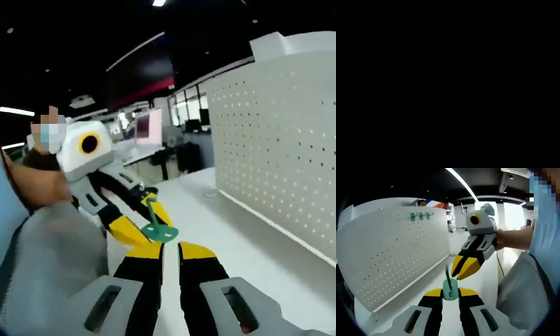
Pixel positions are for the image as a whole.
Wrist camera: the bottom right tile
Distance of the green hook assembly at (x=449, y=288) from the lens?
approx. 10.3 cm
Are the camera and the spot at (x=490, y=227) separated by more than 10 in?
no
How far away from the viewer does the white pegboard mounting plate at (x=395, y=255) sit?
approx. 24.8 cm
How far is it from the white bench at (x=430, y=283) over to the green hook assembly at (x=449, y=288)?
approx. 26.2 cm
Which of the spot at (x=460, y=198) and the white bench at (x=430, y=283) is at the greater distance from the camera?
the spot at (x=460, y=198)
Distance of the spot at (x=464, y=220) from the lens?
approx. 476.4 cm
